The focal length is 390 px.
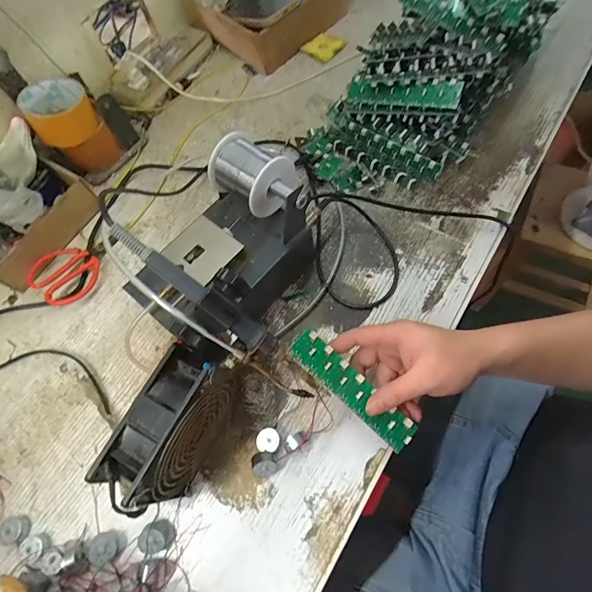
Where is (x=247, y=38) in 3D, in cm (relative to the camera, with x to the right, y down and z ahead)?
(-7.3, -38.4, 57.5)

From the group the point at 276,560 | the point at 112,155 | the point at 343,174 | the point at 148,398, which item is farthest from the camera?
the point at 112,155

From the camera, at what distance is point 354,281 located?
45.6 cm

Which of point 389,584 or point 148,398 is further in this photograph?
point 389,584

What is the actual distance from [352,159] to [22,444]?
513 millimetres

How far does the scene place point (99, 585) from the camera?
0.35 metres

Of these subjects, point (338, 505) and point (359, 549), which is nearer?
point (338, 505)

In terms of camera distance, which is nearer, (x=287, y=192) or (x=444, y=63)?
(x=287, y=192)

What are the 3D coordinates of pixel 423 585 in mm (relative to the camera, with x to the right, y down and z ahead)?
(135, 307, 409)

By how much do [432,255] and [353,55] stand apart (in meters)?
0.33

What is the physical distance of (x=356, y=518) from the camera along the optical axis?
0.36 metres

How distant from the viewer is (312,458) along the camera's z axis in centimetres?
38.1

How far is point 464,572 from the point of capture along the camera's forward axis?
0.39 metres

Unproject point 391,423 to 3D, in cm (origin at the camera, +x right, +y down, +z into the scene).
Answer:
(8.8, 11.7, 35.5)

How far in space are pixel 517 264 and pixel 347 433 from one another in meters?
0.76

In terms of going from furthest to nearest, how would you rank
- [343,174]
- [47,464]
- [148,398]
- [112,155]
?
[112,155]
[343,174]
[47,464]
[148,398]

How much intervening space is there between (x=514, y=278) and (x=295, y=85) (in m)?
0.72

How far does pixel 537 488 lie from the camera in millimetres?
407

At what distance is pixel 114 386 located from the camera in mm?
435

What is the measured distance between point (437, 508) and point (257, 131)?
1.817 feet

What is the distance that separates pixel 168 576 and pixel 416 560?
269 millimetres

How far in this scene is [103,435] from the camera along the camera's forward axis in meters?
0.41

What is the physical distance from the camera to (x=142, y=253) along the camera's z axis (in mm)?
279
